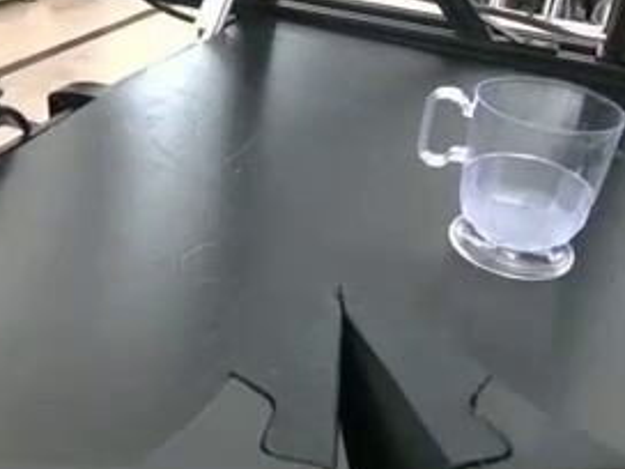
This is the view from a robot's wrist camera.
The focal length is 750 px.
> farther from camera: the spot at pixel (x=166, y=205) or the spot at pixel (x=559, y=403)?
[A] the spot at pixel (x=166, y=205)
[B] the spot at pixel (x=559, y=403)
[A] the spot at pixel (x=166, y=205)
> farther from camera: the spot at pixel (x=382, y=221) or the spot at pixel (x=99, y=88)?
[A] the spot at pixel (x=382, y=221)
[B] the spot at pixel (x=99, y=88)
[B] the spot at pixel (x=99, y=88)
> Need depth of the spot at pixel (x=113, y=164) from the camera.
[A] 313.7 cm
[B] 44.0 cm
[C] 163.0 cm
[D] 84.7 cm
[B] 44.0 cm
> depth from camera for the spot at pixel (x=283, y=162)
[A] 46.6 cm
[B] 96.2 cm
[C] 67.0 cm
[A] 46.6 cm
> Report the depth value at the spot at pixel (x=47, y=155).
[A] 22.4 cm
[B] 44.2 cm
[B] 44.2 cm
